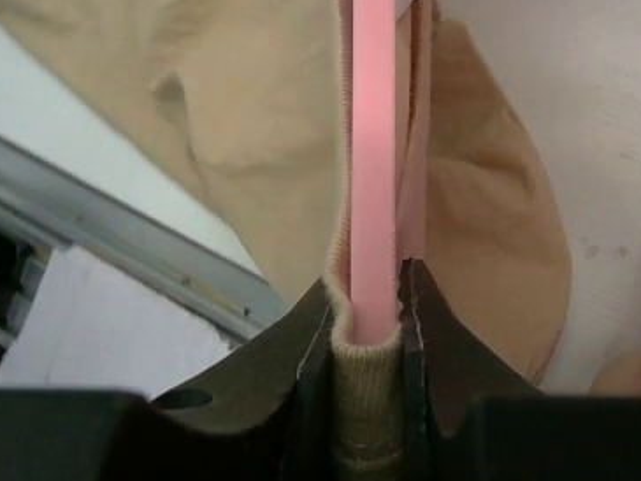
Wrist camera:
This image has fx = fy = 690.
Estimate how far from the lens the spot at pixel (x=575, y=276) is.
Maybe 37.0 cm.

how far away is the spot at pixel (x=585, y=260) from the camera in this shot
Maybe 36.8 cm.

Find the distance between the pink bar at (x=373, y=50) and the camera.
The camera is 10.5 cm from the pink bar at (x=373, y=50).

